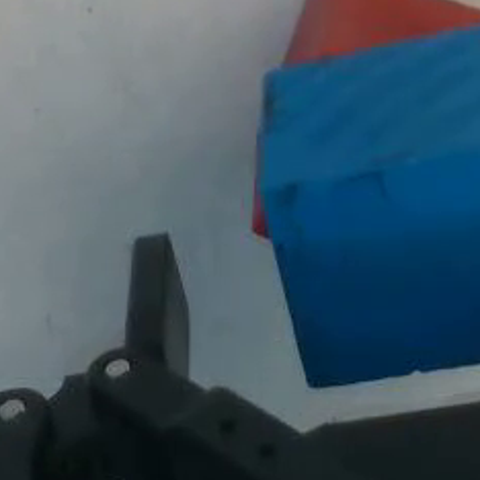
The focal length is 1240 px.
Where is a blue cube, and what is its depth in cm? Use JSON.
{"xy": [392, 148], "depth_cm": 22.3}
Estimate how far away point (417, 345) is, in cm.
24.3
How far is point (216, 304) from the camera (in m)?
0.366
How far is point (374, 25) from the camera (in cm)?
27.9
